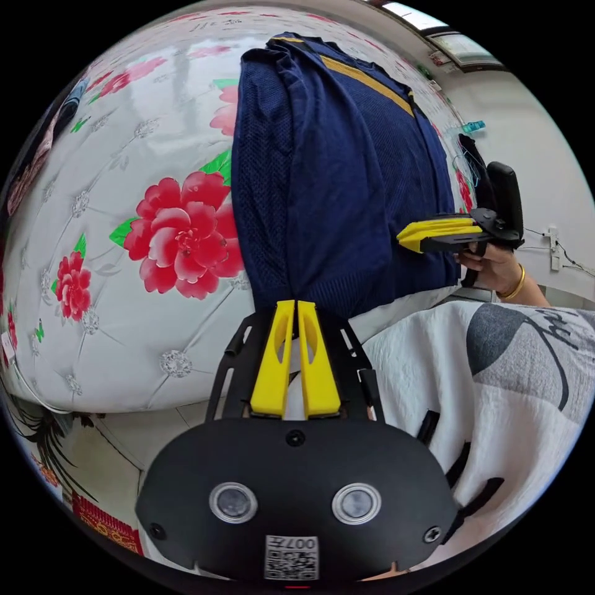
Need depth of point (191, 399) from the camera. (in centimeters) roughly 17.2 cm
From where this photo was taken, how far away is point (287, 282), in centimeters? roughly 18.7 cm
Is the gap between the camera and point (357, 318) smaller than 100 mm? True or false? false
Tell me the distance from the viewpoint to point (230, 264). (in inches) roughly 6.6 in
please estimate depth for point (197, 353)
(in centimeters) roughly 16.3 cm
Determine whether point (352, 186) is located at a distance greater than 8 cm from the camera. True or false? true
